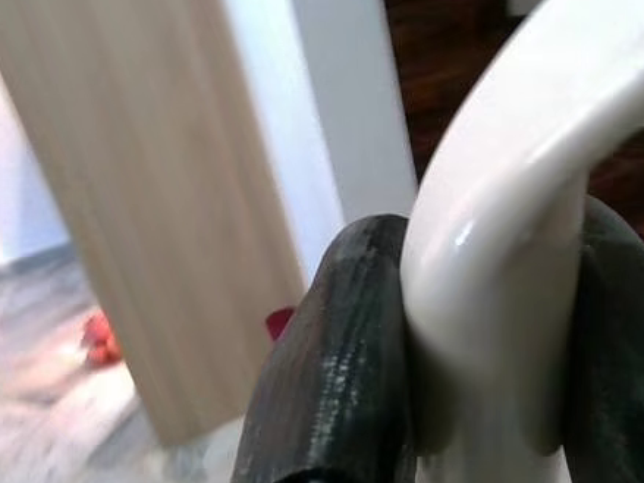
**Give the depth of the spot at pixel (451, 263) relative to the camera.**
Around 58 millimetres

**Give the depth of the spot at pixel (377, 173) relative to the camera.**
Around 938 millimetres

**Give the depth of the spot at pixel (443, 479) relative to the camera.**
Around 80 millimetres

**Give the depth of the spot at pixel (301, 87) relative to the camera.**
Around 910 millimetres

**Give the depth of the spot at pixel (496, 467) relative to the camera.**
Around 75 millimetres

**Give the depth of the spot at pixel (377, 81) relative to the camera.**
Around 896 millimetres

